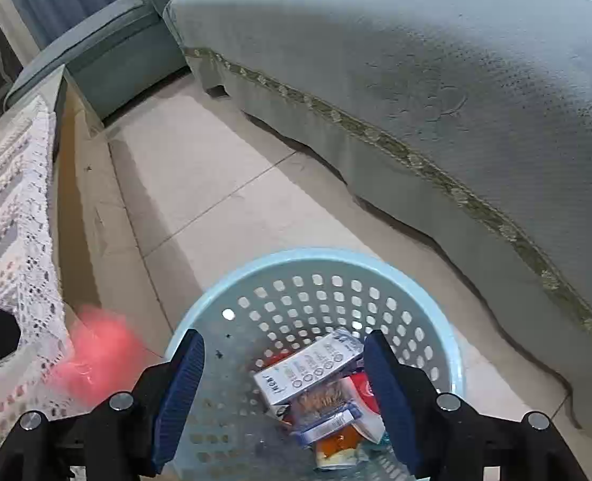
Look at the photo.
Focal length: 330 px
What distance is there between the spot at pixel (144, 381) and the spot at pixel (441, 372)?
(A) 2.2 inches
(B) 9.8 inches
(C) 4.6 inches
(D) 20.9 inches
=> (B) 9.8 inches
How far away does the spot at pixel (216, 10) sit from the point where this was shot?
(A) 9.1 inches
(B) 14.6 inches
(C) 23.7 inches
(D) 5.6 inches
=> (C) 23.7 inches
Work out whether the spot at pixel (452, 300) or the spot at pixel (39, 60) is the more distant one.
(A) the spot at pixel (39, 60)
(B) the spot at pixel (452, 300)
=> (A) the spot at pixel (39, 60)
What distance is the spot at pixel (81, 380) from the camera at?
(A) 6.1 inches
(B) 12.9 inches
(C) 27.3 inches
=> (A) 6.1 inches
